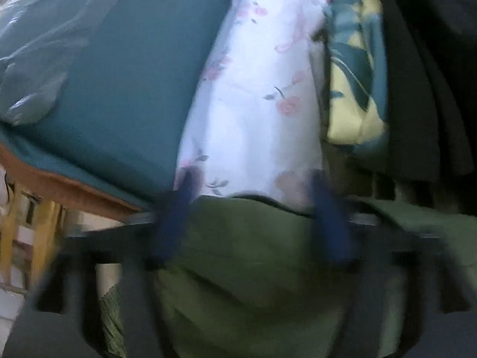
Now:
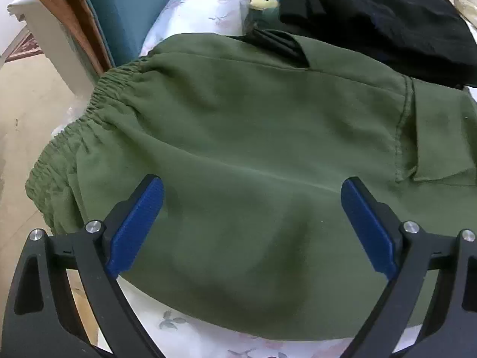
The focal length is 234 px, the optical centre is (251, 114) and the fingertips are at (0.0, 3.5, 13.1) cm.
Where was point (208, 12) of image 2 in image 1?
[264, 82]
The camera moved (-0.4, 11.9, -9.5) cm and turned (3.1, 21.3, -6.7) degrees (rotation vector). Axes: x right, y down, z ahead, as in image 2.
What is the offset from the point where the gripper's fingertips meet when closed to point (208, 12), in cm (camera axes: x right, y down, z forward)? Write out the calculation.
In image 1: (264, 82)
Lens distortion: too large to triangulate
Estimated depth ≈ 29.4 cm
Right of the camera ≈ -5.8 cm
Down from the camera ≈ -14.0 cm
Offset = (right, down, depth) - fingertips = (-5.8, -14.0, 29.4) - (0.0, 3.5, 13.1) = (-5.8, -17.5, 16.3) cm
Between the fingers? no
